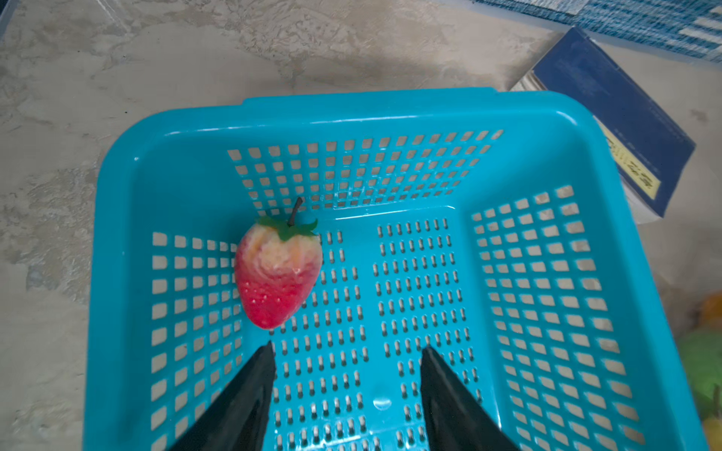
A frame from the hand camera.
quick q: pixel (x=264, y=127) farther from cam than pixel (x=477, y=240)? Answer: no
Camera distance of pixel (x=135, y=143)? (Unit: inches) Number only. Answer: 4.4
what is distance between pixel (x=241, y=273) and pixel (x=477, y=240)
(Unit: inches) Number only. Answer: 7.5
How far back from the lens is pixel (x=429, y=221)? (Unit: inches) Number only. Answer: 9.1
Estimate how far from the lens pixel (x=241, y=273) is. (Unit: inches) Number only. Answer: 6.6
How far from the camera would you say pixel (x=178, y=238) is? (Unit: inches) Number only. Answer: 5.6
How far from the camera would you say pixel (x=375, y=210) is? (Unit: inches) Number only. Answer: 8.8
